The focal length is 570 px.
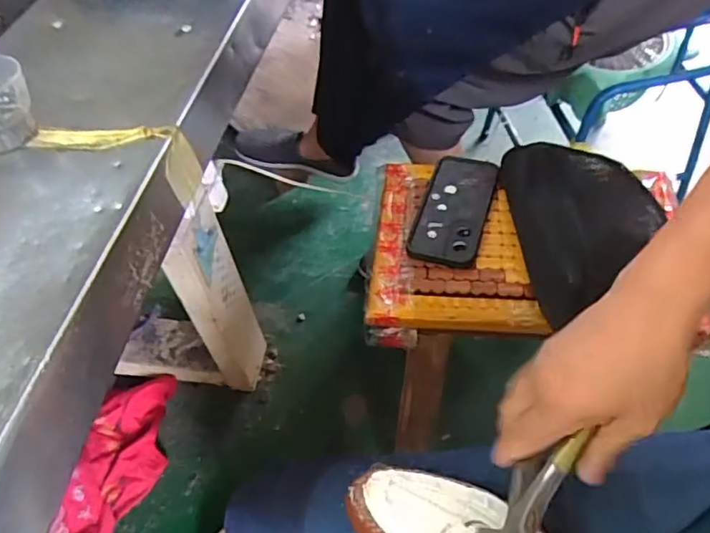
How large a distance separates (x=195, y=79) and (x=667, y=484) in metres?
0.464

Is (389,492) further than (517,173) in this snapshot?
No

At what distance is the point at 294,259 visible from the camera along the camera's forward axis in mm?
1285

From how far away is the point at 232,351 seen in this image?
36.42 inches

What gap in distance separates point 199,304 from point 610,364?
0.601 meters

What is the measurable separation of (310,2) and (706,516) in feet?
6.016

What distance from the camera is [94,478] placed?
3.150 feet

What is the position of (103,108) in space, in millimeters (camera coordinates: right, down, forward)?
(-200, -125, 457)

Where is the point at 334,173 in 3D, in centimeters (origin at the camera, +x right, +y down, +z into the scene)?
(-4.6, -21.1, 130.3)

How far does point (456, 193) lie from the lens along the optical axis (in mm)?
688

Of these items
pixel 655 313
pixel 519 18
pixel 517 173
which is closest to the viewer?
pixel 655 313

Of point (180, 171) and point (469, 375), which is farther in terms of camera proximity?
point (469, 375)

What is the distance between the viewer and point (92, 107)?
458 millimetres

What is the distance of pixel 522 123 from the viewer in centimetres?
156.7

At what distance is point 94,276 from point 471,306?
1.248ft

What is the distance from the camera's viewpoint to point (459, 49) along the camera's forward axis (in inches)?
33.34

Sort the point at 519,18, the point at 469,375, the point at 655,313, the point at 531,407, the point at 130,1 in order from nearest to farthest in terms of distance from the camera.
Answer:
the point at 655,313 → the point at 531,407 → the point at 130,1 → the point at 519,18 → the point at 469,375

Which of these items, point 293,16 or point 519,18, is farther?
point 293,16

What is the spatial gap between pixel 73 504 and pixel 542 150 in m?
0.901

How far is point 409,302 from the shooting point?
0.611 m

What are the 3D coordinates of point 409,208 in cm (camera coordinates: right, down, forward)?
(6.8, -7.2, 70.0)

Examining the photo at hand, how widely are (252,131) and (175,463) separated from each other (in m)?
0.752

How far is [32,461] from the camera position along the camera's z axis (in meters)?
0.300
